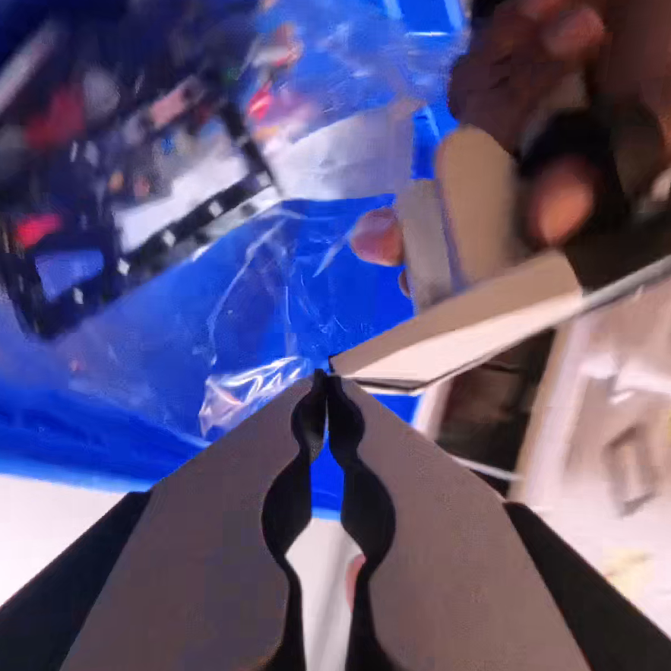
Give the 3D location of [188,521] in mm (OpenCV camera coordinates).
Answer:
(-22, 28, 87)

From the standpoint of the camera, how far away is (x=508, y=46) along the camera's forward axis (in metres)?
0.20

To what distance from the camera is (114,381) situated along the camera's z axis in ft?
0.66

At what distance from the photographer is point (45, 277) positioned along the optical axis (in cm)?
18.5

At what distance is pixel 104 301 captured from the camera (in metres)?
0.20

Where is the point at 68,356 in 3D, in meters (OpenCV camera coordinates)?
(-0.088, 0.010, 0.200)

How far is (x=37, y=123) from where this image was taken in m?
0.19

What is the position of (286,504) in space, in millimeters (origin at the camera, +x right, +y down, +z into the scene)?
(-8, 29, 96)

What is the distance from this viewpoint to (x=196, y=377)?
0.21 metres

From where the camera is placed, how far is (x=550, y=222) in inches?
6.46

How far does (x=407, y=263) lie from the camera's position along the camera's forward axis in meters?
0.19

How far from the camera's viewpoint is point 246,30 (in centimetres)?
20.7
